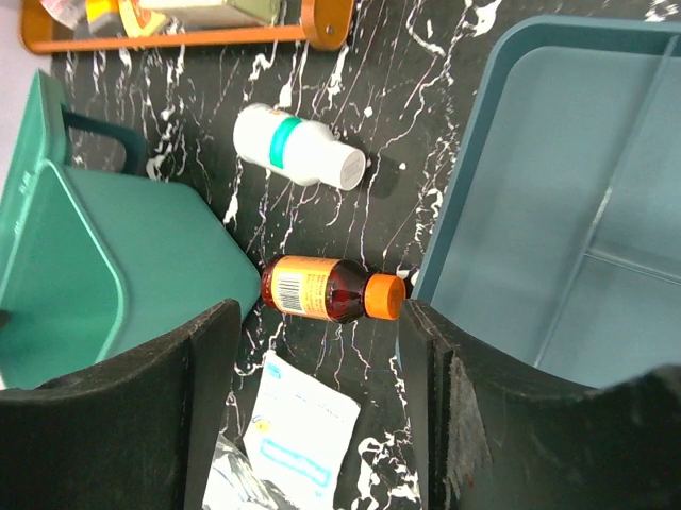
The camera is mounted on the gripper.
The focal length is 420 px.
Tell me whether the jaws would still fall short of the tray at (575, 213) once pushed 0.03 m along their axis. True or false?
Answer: True.
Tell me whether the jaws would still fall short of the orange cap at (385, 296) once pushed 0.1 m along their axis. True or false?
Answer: False.
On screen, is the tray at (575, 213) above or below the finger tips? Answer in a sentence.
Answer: The tray at (575, 213) appears above the finger tips in the photo.
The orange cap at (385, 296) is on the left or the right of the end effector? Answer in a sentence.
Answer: To reach the orange cap at (385, 296), the hand has to go right.
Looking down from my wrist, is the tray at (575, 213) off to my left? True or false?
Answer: False.
